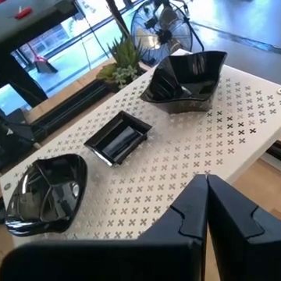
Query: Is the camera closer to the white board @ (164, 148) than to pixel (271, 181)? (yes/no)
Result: yes
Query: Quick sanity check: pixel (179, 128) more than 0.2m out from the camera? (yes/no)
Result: yes
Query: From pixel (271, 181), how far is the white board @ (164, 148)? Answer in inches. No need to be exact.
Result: They're about 8in apart.
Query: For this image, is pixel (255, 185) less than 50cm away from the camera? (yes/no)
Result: yes
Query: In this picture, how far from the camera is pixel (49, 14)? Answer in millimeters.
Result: I'd estimate 1028mm.
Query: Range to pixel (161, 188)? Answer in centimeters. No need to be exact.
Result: 24cm from the camera.
